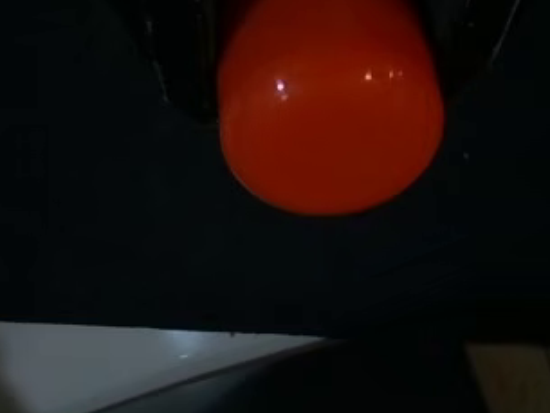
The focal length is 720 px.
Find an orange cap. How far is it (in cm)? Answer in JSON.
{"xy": [327, 82], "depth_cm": 7.2}
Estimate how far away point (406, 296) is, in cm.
67.7
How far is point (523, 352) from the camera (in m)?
0.68
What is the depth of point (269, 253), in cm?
68.9
